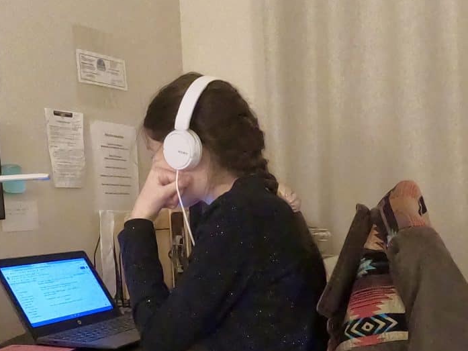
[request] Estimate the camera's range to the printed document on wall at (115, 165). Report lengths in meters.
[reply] 2.49 m
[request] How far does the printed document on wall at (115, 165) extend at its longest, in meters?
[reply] 0.23 m
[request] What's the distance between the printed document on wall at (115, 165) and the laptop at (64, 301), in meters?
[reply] 0.51 m
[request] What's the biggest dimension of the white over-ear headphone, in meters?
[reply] 0.19 m
